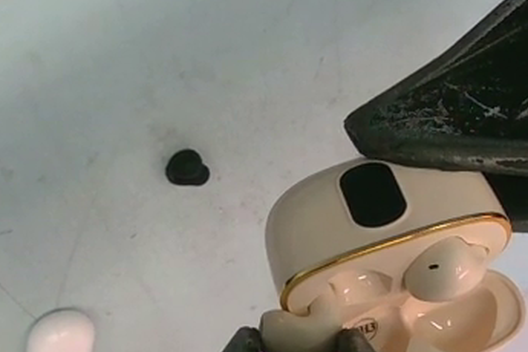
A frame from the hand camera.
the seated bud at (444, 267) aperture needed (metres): 0.016
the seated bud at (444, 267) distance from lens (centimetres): 14.2
